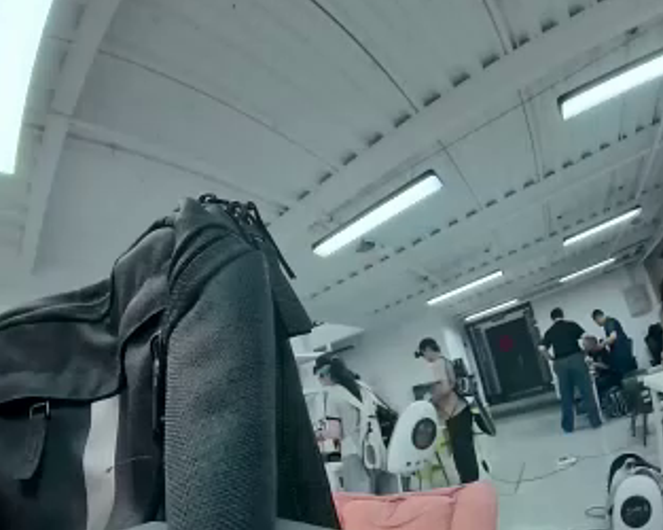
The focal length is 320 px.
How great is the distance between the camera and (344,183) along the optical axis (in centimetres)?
266.4

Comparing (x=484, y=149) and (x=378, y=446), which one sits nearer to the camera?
(x=378, y=446)

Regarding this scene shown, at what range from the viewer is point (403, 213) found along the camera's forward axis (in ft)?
11.595

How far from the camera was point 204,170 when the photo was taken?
7.216 feet

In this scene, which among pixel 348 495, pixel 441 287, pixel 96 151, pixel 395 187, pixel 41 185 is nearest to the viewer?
pixel 348 495

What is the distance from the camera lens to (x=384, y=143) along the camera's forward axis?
2500 millimetres

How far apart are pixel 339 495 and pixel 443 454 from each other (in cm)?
279.9

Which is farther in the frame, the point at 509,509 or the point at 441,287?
the point at 441,287

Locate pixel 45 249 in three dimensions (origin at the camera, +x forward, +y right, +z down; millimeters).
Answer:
(2074, -2345, -305)

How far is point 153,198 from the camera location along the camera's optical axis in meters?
2.214

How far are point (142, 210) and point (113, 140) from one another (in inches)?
27.92

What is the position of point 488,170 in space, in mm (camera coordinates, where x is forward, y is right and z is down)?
(3224, 1509, -936)

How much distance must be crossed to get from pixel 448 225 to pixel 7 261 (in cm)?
450.5

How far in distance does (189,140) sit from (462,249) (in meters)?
3.891

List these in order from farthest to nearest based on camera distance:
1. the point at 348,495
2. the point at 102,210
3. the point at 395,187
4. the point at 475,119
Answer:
the point at 395,187 → the point at 475,119 → the point at 102,210 → the point at 348,495

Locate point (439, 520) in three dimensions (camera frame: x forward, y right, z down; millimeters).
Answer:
(749, 363, 685)

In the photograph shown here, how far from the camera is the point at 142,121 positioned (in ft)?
5.505

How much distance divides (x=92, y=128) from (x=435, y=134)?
7.006 ft

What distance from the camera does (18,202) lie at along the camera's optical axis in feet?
5.286

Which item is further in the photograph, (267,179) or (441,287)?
(441,287)

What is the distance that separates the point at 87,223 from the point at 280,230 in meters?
1.651

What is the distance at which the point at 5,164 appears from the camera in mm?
1073

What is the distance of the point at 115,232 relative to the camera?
232.9 centimetres
